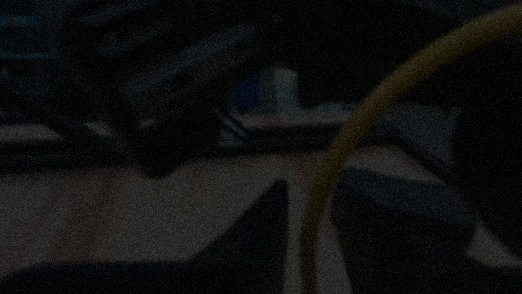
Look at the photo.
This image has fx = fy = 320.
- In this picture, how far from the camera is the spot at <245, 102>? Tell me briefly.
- Measured from the camera, the spot at <245, 102> is 1814 mm away.
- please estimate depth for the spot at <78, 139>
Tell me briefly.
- The distance from the camera to the spot at <78, 139> is 467 mm.
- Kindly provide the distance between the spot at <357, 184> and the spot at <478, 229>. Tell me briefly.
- Going straight from the spot at <357, 184> to the spot at <478, 229> covers 159 mm.
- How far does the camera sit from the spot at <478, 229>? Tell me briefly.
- Looking through the camera, the spot at <478, 229> is about 371 mm away.
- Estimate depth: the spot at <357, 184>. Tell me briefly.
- Seen from the camera, the spot at <357, 184> lies at a depth of 387 mm.
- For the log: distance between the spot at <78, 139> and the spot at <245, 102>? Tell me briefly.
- As the crow flies, the spot at <78, 139> to the spot at <245, 102> is 1380 mm.
